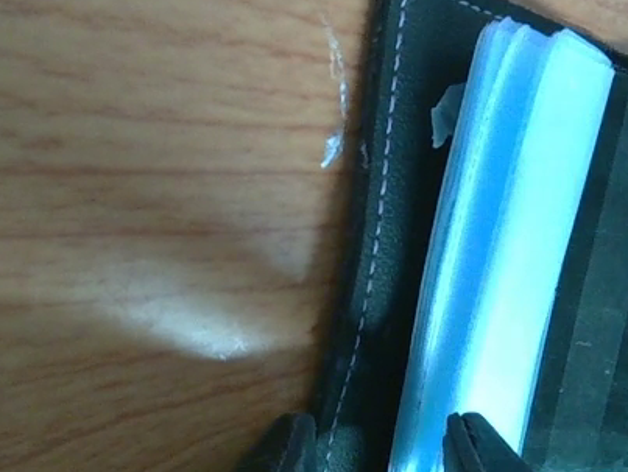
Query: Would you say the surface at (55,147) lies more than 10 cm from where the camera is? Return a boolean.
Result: false
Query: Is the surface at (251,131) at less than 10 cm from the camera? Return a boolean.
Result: true
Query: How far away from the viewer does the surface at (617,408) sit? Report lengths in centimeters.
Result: 13.0
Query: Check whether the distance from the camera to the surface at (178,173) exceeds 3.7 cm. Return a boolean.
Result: true
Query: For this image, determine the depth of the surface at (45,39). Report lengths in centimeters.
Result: 6.4
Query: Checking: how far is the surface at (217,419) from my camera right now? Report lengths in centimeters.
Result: 8.8
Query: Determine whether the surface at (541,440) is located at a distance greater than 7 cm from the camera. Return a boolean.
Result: true
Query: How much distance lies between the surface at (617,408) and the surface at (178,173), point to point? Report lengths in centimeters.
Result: 11.0
